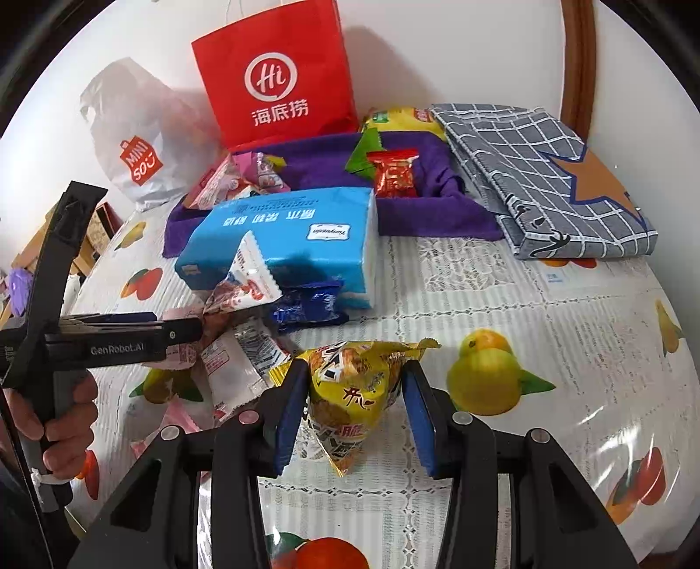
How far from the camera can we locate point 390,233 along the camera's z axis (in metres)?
0.244

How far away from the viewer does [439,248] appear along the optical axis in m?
0.231

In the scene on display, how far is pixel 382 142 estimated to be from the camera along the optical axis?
0.352 meters

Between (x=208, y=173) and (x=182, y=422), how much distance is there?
0.251 metres

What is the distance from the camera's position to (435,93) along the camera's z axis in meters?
0.388

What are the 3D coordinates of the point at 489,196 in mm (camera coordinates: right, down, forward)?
(141, -106, 244)

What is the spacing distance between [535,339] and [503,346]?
2.9 cm

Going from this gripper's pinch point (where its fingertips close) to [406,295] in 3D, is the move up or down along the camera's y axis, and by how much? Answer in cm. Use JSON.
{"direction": "up", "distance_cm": 3.8}

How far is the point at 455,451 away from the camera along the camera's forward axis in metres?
0.064

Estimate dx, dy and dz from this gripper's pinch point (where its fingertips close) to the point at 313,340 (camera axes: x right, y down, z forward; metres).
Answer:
(-0.031, -0.006, 0.060)

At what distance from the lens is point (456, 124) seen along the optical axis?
0.931 ft

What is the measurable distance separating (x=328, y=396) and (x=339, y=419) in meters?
0.011

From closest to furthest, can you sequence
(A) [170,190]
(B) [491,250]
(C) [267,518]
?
(C) [267,518]
(B) [491,250]
(A) [170,190]

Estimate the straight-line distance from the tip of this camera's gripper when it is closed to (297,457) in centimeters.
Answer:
6.7

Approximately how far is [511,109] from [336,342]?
18.85 inches

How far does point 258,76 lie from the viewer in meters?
0.281

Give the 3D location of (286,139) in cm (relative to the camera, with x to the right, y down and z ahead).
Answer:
(-11.2, -25.6, 37.2)

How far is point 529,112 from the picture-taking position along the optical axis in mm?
309

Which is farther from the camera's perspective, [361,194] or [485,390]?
[361,194]

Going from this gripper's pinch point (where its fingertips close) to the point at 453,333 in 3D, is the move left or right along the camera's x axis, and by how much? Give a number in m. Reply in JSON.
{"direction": "right", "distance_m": 0.067}

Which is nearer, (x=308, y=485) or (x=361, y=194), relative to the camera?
(x=308, y=485)

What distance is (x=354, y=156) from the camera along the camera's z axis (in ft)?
0.992

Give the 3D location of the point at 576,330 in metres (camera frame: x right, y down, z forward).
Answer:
(0.176, 0.026, 0.160)

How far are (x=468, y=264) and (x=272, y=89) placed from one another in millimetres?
372

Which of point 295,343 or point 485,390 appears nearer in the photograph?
point 485,390

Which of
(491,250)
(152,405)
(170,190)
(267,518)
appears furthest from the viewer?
(170,190)

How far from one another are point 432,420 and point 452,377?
9.4cm
